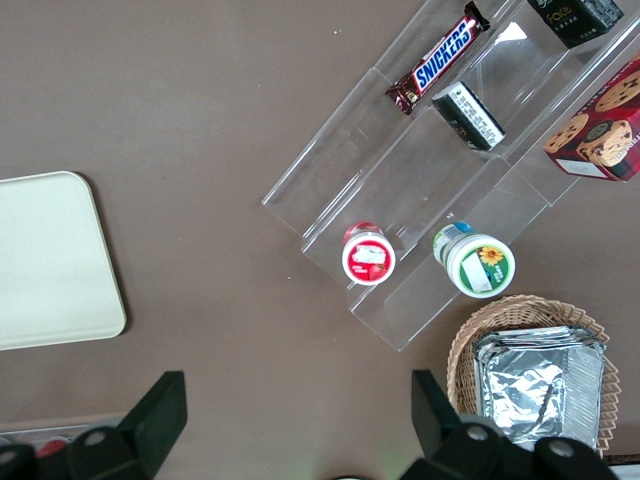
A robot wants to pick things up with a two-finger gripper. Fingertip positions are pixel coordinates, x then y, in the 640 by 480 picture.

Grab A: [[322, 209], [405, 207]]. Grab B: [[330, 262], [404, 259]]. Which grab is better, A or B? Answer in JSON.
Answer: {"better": "B", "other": "misses"}

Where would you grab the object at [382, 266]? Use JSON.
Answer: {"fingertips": [[334, 261], [400, 243]]}

